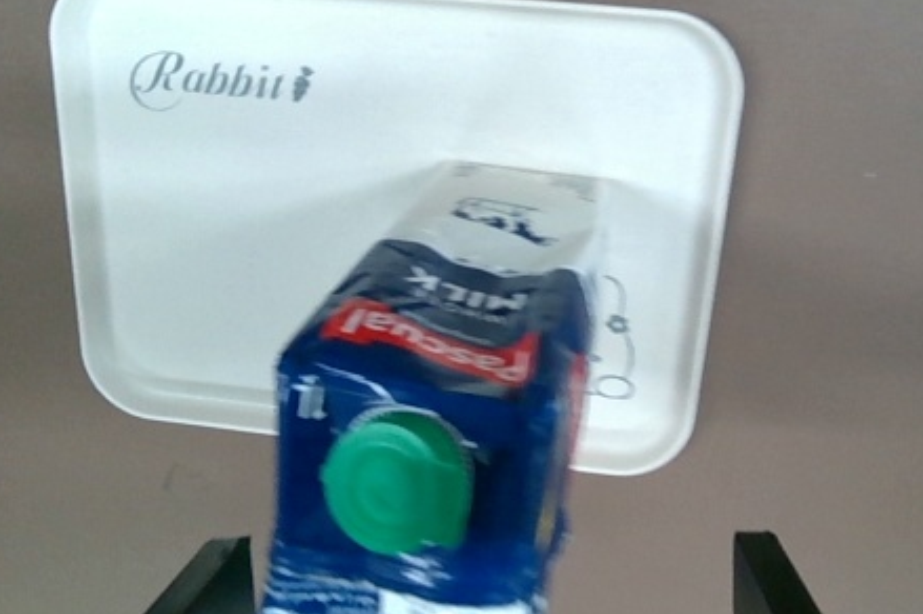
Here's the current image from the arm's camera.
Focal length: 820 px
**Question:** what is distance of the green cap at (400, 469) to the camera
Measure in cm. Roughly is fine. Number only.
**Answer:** 18

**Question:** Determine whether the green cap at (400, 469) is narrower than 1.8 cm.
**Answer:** No

